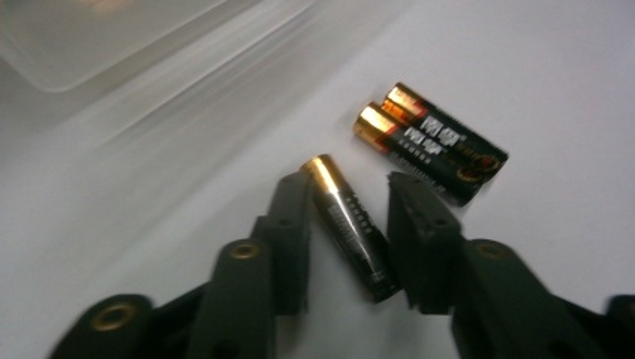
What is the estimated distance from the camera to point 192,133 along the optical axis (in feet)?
0.403

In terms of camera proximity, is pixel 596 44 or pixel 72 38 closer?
pixel 72 38

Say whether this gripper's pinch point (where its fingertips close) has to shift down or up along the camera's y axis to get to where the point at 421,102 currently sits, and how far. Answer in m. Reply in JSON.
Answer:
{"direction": "up", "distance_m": 0.037}

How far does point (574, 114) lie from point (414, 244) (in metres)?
0.130

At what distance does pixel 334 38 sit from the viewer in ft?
0.494

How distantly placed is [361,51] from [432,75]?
1.34 inches

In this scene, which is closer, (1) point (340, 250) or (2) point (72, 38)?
(1) point (340, 250)

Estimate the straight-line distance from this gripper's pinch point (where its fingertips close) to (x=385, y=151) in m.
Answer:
0.025

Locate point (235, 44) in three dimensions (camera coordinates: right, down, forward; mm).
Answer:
(-36, -60, 142)

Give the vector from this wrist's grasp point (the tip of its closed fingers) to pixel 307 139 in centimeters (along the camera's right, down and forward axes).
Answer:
(-1.3, -2.3, 1.4)

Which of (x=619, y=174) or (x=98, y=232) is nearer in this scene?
(x=98, y=232)

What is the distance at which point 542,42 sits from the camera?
166mm

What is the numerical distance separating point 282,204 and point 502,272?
4.8 cm

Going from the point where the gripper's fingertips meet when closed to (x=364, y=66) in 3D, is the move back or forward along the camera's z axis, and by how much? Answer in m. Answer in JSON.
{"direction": "forward", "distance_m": 0.032}

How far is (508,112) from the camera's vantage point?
145 mm

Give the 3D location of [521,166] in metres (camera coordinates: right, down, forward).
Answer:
(0.085, -0.005, 0.134)

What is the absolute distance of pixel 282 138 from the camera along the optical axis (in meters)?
0.127

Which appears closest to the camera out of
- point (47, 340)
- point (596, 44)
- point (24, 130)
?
point (47, 340)

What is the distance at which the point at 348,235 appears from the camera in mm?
93

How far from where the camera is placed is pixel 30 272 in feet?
0.323

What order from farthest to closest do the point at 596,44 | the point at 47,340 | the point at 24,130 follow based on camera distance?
the point at 596,44, the point at 24,130, the point at 47,340

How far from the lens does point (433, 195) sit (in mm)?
83

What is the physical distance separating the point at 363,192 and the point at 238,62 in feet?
0.252

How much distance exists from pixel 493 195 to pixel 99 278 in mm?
141

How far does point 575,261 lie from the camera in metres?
0.120

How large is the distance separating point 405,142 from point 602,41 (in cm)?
14.4

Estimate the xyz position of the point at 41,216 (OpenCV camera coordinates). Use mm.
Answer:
(-90, 12, 105)
